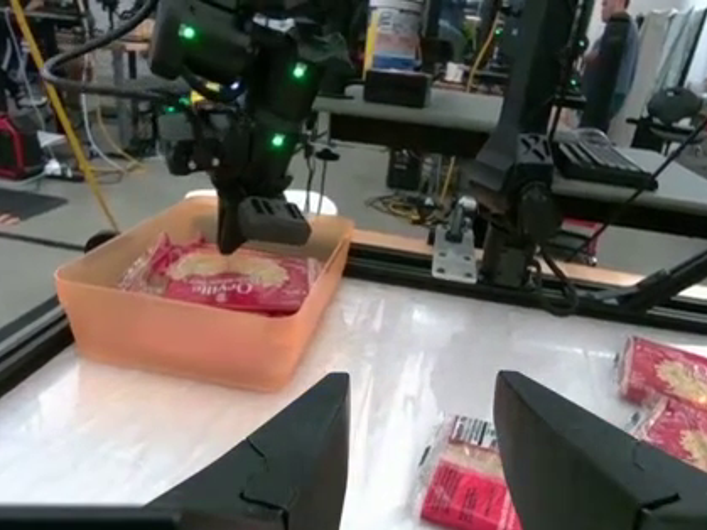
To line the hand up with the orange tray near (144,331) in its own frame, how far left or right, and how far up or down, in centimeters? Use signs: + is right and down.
[-17.8, 9.6]
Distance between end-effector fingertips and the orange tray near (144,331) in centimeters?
33.8
